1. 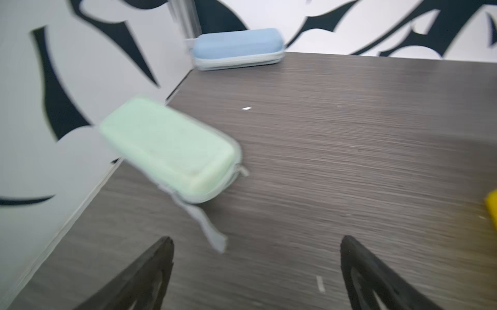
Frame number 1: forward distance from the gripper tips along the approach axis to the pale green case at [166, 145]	10 cm
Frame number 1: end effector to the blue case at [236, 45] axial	31 cm
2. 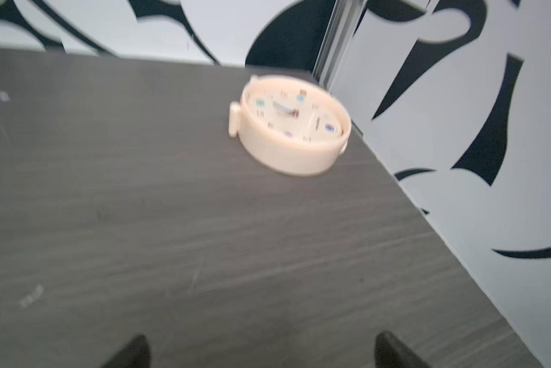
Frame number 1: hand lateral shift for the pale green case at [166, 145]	left 9 cm
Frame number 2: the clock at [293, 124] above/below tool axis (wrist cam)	up 4 cm
